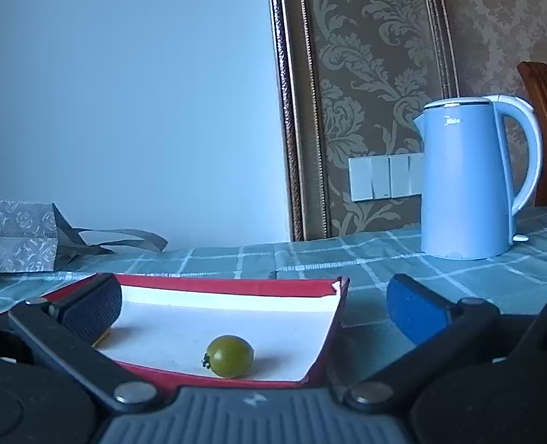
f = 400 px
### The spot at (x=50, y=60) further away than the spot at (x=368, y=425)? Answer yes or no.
Yes

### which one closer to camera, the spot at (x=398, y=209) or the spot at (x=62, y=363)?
spot at (x=62, y=363)

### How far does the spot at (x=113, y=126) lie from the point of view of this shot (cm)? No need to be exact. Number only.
84

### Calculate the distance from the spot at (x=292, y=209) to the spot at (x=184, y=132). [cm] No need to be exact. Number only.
29

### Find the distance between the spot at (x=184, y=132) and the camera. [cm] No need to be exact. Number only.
85

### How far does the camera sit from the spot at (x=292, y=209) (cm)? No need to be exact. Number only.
81

